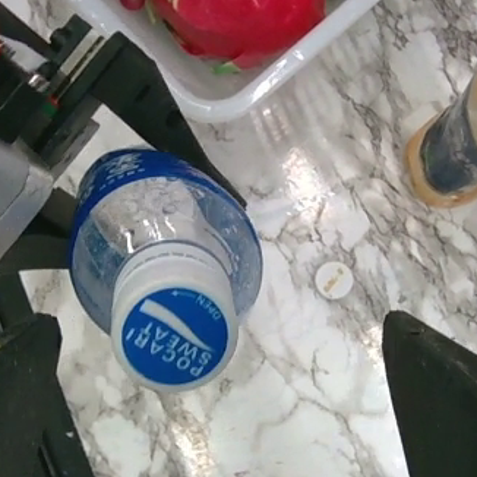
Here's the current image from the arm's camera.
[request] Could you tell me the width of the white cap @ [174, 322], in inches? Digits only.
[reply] 1.1
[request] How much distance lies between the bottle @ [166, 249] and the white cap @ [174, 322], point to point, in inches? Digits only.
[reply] 0.9
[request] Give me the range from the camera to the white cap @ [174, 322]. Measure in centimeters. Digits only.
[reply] 13.1
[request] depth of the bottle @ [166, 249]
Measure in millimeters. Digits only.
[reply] 147
